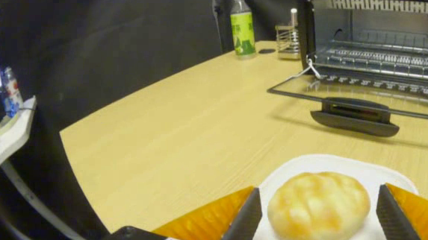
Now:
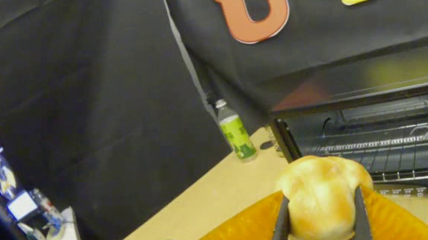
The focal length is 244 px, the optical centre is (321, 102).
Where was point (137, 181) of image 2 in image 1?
[115, 75]
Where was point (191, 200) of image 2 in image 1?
[172, 86]
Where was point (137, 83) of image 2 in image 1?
out of view
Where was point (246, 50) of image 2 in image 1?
out of view
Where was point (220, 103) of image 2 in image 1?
out of view
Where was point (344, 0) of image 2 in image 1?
out of view
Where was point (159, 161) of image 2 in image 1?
[145, 58]
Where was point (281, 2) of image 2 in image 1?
out of view
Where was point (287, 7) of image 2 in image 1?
out of view
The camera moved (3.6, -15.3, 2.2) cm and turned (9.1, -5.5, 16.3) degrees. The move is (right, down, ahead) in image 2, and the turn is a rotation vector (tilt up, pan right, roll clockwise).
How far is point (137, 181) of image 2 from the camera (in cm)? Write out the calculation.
In image 1: (115, 75)
Lens distortion: too large to triangulate
Estimated depth ≈ 71.5 cm
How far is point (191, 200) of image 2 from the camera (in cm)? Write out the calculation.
In image 1: (172, 86)
Lens distortion: too large to triangulate
Estimated depth ≈ 51.3 cm
